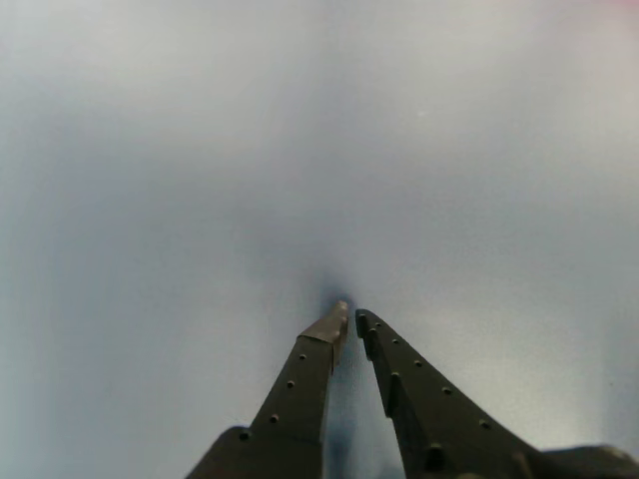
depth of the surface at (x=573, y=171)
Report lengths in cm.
~12.5 cm

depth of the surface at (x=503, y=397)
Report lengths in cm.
~11.7 cm

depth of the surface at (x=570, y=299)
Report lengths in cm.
~11.9 cm

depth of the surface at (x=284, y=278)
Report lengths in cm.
~12.9 cm

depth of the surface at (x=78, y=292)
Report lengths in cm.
~13.4 cm

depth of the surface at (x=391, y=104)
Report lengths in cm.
~13.5 cm

